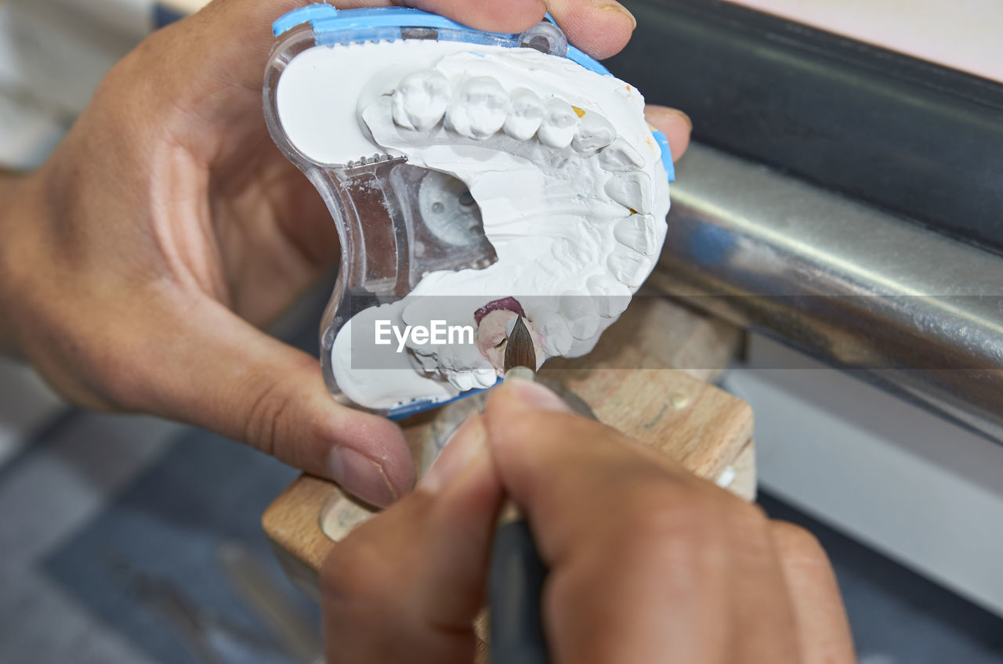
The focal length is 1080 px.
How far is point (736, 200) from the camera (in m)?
0.204
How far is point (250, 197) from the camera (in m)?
0.268
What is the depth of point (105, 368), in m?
0.218
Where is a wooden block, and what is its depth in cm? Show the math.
Position in the image: (615, 402)
Opposite edges: (266, 529), (735, 345)
Apparent span = sqrt((735 - 266)**2 + (529 - 345)**2) = 504 px
True span ~ 9.5 cm
Depth = focal length * true span / apparent span = 1080 * 9.5 / 504 = 20.4 cm
